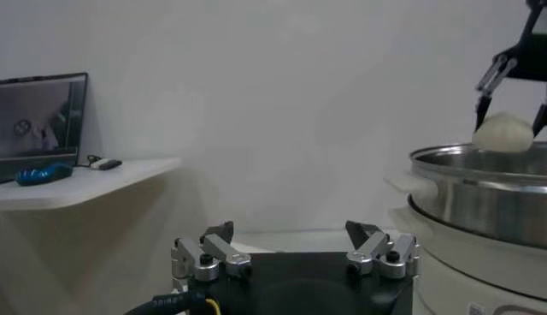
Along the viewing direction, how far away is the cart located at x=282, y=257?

Not visible

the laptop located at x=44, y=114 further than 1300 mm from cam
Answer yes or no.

No

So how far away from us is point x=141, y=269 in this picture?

792 mm

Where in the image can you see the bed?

Not in the image

